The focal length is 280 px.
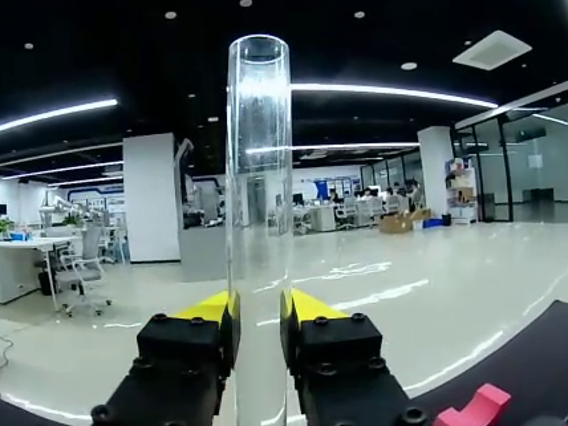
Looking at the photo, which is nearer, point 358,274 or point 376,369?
point 376,369

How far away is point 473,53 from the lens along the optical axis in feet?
9.50

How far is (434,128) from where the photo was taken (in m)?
5.63

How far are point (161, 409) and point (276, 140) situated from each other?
0.302 ft

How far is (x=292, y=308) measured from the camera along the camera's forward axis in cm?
10.9

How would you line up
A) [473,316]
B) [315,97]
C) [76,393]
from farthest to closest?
[315,97] → [473,316] → [76,393]

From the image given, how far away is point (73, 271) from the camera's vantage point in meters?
2.35

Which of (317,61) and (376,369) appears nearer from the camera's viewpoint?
(376,369)

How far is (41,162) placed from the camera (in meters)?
4.50

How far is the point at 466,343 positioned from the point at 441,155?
5174 mm

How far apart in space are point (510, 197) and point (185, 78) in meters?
6.15

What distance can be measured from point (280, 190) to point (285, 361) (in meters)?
0.07

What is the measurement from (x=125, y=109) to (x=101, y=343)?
342.6cm

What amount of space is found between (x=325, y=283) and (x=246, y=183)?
3.21 m

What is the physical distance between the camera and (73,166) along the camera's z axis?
15.807ft

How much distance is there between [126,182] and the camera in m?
4.46

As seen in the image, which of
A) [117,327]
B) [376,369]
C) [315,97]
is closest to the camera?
[376,369]

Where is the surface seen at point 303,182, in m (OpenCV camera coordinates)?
(0.388, -0.612, 5.630)

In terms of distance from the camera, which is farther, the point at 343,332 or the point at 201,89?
the point at 201,89

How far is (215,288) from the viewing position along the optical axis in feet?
10.68

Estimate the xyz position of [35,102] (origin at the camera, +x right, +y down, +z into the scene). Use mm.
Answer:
(-3691, -1561, 2684)

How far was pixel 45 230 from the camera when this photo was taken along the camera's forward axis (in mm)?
3102

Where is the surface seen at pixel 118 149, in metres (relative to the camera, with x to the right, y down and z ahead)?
(-3.372, -1.259, 4.923)
